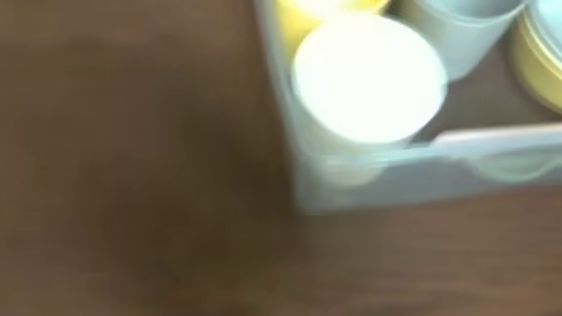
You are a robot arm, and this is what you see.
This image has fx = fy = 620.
pixel (315,201) camera depth	14.0 inches
lens-to-pixel (8,21) distance	16.6 inches
lens-to-pixel (105,161) distance	15.0 inches
